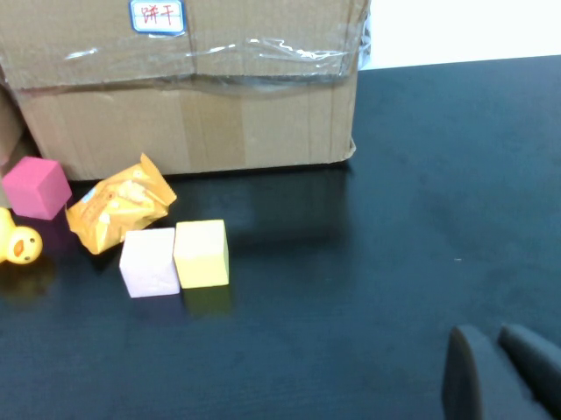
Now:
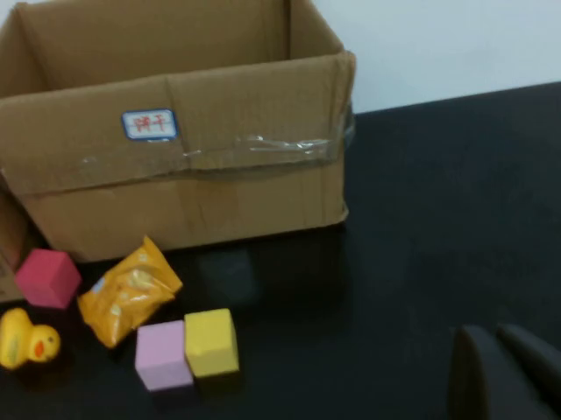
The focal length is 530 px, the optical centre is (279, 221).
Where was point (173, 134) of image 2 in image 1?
[180, 29]
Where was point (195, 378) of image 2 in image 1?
[181, 288]
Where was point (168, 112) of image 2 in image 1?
[178, 3]
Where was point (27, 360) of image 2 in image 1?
[5, 260]
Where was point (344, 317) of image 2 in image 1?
[346, 245]
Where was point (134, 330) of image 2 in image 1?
[122, 241]
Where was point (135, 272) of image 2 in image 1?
[128, 183]
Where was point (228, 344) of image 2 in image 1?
[220, 251]
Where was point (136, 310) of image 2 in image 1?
[126, 221]
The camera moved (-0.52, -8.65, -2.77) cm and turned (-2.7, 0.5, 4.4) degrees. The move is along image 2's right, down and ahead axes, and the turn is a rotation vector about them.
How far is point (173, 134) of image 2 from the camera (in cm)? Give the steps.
Same point in image 1: (180, 29)
Lens distortion: small
Without the rotation = (180, 29) rotated by (2.7, -0.5, -4.4) degrees = (158, 8)
Parallax in y = 8 − 134 = -126 px
Pixels from centre = 8 − 221 = -213 px
Depth = (focal length × move down − pixels from centre × move ahead) ÷ parallax = (530 × (-8.65) − (-213) × (-2.77)) ÷ (-126) = (-4584.5 − 590.01) ÷ (-126) = -5174.51 ÷ (-126) = 41.1 cm
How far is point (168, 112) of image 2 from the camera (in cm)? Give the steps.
Same point in image 1: (178, 3)
Lens distortion: small
Without the rotation = (178, 3) rotated by (2.7, -0.5, -4.4) degrees = (153, -18)
Parallax in y = -18 − 112 = -130 px
Pixels from centre = -18 − 221 = -239 px
Depth = (focal length × move down − pixels from centre × move ahead) ÷ parallax = (530 × (-8.65) − (-239) × (-2.77)) ÷ (-130) = (-4584.5 − 662.03) ÷ (-130) = -5246.53 ÷ (-130) = 40.4 cm
